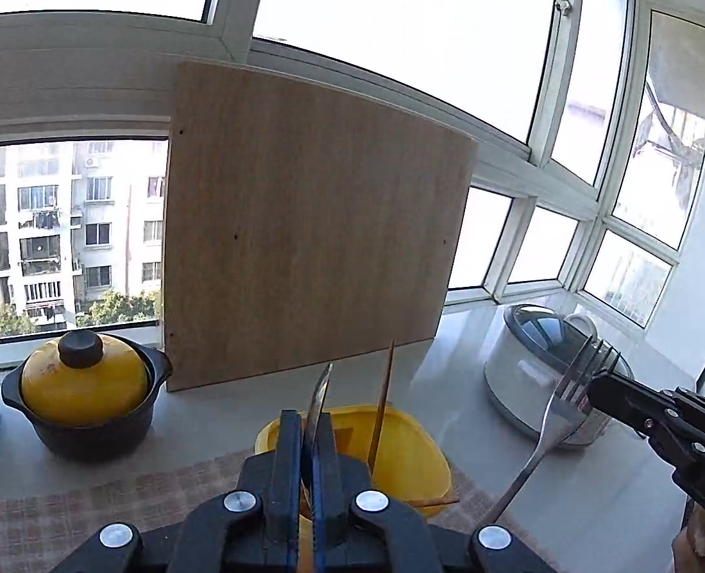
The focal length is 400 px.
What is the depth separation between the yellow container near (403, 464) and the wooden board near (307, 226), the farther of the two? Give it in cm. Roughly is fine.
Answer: 20 cm
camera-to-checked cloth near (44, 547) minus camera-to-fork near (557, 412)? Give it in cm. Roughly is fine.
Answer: 3 cm
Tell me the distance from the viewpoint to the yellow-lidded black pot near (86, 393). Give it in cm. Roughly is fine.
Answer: 31 cm
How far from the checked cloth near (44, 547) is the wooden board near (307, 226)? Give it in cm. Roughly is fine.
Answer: 49 cm
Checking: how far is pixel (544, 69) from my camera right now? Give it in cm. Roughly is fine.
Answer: 92 cm
